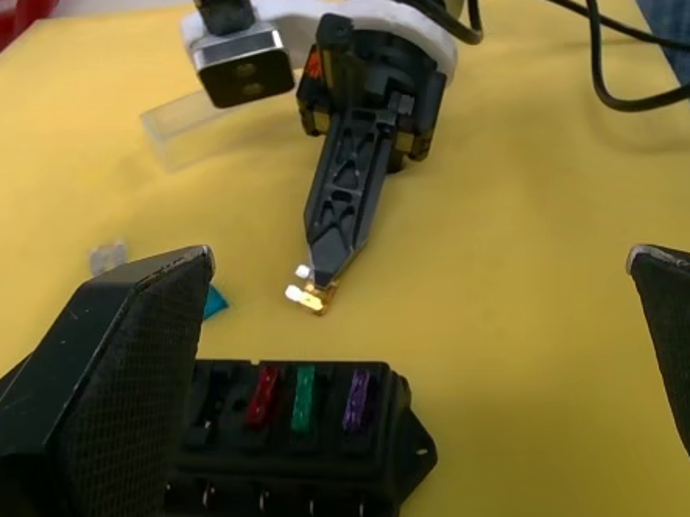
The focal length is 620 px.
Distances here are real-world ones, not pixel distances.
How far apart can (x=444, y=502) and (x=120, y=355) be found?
0.14 m

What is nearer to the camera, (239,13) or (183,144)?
(239,13)

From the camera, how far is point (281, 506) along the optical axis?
177 mm

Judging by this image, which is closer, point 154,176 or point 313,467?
point 313,467

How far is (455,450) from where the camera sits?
0.19 metres

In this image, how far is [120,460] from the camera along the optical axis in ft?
0.23

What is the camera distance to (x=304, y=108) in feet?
0.92

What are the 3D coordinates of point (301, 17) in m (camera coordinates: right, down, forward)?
(-0.019, -0.105, 0.265)

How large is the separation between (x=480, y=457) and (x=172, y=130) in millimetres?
241

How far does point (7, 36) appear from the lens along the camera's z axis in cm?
55.1

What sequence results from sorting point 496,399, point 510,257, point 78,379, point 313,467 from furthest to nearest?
1. point 510,257
2. point 496,399
3. point 313,467
4. point 78,379

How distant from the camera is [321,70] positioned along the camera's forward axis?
25.6 cm

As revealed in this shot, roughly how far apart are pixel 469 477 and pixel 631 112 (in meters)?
0.21

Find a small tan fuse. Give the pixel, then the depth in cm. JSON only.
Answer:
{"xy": [306, 295], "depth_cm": 24.6}

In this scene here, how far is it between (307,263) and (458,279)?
2.43 inches

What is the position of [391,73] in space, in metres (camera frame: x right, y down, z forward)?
(0.020, -0.078, 0.257)

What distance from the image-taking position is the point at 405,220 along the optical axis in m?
0.27

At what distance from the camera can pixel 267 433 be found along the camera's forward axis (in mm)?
171

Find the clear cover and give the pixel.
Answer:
(201, 126)
